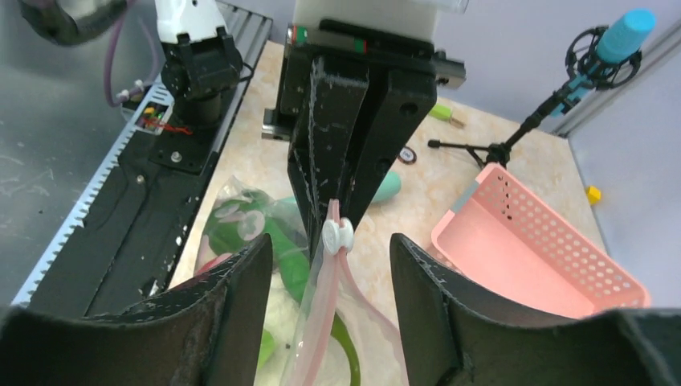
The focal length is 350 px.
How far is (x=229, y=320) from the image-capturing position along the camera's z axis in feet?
0.29

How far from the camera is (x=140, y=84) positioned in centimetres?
52.1

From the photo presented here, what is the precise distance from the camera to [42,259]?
369 millimetres

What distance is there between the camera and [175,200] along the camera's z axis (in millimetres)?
450

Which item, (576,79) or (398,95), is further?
(576,79)

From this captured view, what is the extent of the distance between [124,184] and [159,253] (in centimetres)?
10.4

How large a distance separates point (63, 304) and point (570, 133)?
1.00m

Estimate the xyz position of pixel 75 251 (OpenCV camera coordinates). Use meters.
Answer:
(-0.294, 0.062, 0.381)

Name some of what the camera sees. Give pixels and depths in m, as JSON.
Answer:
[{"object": "slider", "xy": [338, 234], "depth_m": 0.150}]

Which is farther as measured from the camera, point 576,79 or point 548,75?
point 548,75

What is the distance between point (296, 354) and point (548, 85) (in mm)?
843

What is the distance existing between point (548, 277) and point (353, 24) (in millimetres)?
581

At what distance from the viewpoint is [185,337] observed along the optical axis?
0.209 ft

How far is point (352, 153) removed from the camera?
0.17 m

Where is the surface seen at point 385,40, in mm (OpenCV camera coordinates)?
(18, -63, 141)

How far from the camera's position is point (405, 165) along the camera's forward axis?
1.989 feet

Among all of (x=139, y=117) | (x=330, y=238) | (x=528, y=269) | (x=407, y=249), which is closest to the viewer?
(x=407, y=249)

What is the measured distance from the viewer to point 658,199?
614mm
